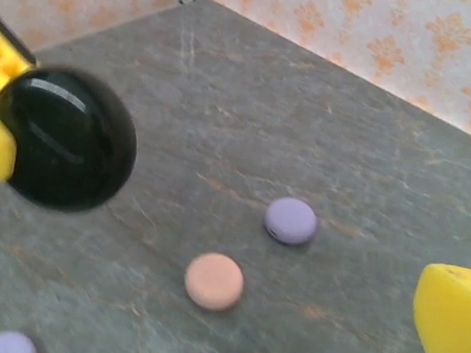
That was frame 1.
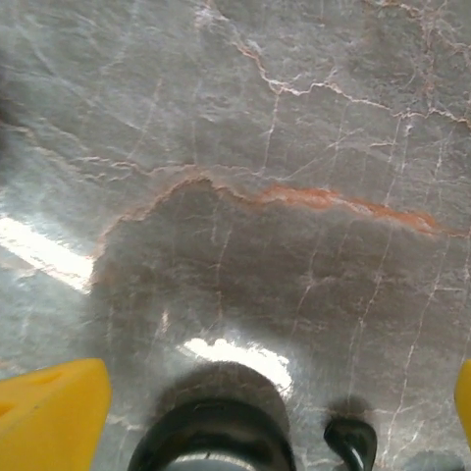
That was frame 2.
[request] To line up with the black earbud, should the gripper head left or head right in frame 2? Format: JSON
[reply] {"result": "right"}
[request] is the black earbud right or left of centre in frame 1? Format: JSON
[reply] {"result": "left"}
